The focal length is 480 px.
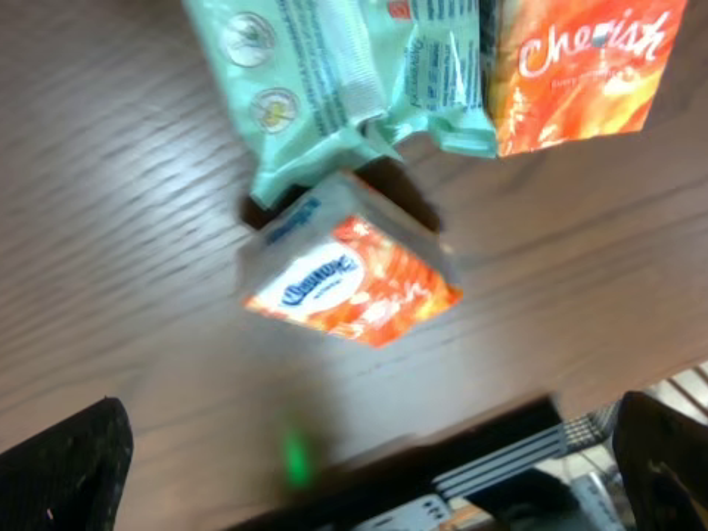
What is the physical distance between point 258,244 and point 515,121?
91 mm

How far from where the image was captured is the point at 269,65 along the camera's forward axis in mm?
121

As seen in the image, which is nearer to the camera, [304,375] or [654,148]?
[654,148]

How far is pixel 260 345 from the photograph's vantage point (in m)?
0.224

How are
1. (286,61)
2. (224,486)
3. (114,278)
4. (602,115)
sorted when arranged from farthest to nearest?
(224,486)
(114,278)
(602,115)
(286,61)

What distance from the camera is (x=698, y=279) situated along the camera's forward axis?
28.0 cm

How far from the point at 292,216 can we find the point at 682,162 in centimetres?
17.8

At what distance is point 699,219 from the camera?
0.240 meters

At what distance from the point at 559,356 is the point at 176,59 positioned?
27.1 cm

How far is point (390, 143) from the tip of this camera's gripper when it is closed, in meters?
0.095

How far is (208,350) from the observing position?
0.710 feet

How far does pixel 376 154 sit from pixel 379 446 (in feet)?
0.766

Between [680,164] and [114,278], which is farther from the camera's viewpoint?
[680,164]

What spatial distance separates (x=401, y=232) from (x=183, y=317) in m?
0.100

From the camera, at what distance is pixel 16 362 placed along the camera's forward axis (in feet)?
0.637

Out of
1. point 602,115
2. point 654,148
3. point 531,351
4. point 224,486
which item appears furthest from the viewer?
point 224,486

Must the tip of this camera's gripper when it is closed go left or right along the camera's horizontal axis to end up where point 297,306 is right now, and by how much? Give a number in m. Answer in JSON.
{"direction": "left", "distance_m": 0.021}

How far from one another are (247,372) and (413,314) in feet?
0.321

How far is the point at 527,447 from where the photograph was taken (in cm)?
34.6

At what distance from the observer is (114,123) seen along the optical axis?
0.140 m

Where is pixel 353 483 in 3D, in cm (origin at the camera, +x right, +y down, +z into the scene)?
(0.0, 16.1, 35.3)

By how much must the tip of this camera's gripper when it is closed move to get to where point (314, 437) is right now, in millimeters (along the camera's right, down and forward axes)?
(-26, 71, 199)

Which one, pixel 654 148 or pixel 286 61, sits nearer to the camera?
pixel 286 61

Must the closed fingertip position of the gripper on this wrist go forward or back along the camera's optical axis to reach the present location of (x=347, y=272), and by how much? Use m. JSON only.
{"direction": "forward", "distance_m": 0.059}

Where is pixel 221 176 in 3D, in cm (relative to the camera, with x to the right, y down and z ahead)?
(-4.4, -3.0, 16.1)

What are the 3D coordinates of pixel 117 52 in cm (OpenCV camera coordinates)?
(-6.3, -5.7, 12.8)

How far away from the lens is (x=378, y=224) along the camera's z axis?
5.86 inches
